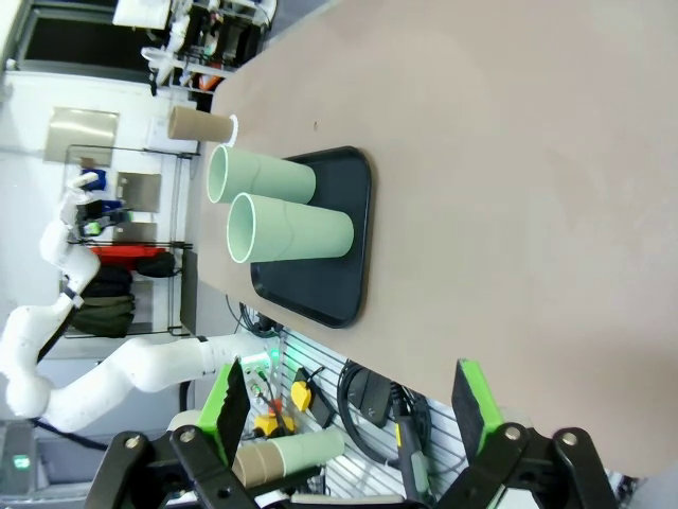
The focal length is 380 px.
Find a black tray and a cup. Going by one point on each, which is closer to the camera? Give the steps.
Black tray: pixel (319, 288), depth ≈ 60.2 cm
Cup: pixel (267, 228), depth ≈ 44.0 cm
Compare the depths: 44.0 < 60.2
Closer: cup
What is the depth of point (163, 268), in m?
3.816
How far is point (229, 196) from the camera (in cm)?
54.5
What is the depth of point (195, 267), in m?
3.905
